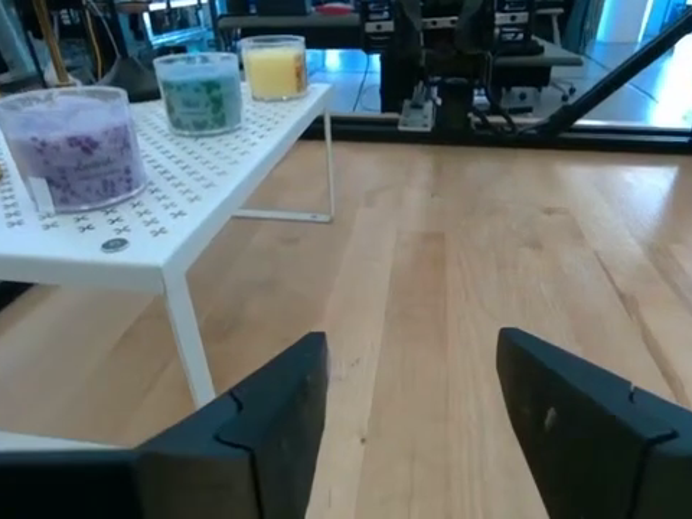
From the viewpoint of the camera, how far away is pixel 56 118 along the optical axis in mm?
192

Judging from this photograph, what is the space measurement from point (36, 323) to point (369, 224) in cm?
30.4

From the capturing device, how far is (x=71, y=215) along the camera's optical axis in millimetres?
206

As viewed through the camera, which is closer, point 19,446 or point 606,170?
point 19,446

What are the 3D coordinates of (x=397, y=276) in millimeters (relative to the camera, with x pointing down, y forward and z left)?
(15, 409, -45)

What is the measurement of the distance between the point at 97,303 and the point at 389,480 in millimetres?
278

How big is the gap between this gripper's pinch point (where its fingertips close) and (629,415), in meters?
0.053

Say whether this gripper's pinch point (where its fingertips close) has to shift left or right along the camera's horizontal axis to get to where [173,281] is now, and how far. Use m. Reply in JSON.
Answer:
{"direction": "left", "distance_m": 0.080}

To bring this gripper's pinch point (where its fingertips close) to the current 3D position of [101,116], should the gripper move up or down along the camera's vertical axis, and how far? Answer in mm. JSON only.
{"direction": "up", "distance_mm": 80}

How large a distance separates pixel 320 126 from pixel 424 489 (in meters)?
0.598

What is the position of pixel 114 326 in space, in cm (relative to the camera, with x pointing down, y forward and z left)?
(5.1, 35.9, 17.5)

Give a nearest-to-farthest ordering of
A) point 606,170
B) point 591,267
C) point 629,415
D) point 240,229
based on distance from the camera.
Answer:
1. point 629,415
2. point 591,267
3. point 240,229
4. point 606,170

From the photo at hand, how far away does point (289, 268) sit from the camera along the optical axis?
42.3 centimetres

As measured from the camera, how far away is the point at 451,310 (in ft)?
1.196

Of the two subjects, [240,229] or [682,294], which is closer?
[682,294]

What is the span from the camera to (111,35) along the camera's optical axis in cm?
416.0

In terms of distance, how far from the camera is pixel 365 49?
0.987m

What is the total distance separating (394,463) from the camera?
251 millimetres

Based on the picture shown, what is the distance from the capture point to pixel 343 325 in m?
0.352

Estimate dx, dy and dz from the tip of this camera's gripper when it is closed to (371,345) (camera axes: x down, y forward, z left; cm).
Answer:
(4.1, 22.4, -0.3)

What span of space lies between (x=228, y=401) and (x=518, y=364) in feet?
0.184

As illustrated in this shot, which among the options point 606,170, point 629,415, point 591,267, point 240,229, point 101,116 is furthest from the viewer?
point 606,170

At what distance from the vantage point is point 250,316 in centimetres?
36.4

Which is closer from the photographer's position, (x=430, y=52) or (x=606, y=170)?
(x=606, y=170)

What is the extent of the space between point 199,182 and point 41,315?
23.3 centimetres

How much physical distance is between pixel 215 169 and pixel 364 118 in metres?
0.565

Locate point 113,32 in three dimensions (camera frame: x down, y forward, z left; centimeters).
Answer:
(-201.4, 420.8, 206.1)
